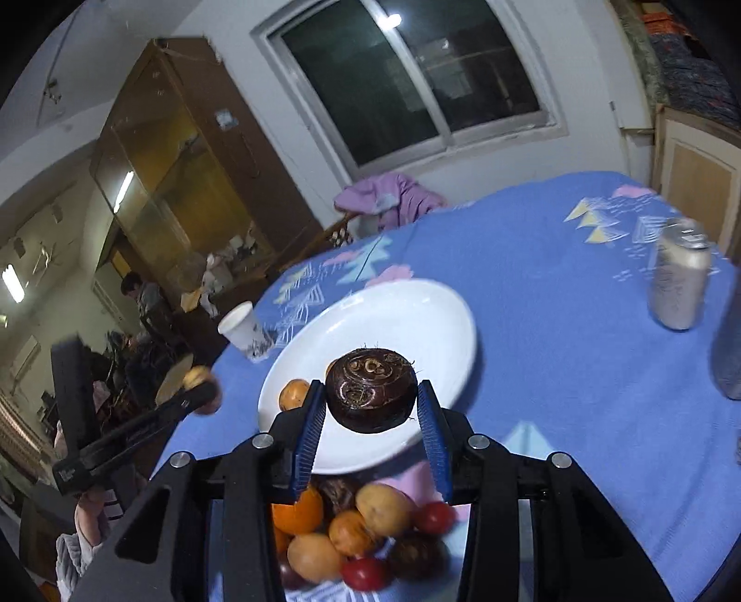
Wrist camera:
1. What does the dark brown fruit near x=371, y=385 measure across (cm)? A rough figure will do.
approximately 4 cm
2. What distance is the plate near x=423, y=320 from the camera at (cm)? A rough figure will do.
approximately 32 cm
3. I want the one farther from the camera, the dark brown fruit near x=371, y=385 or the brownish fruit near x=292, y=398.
the brownish fruit
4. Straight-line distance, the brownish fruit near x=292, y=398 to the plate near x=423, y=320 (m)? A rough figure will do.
approximately 0.17 m
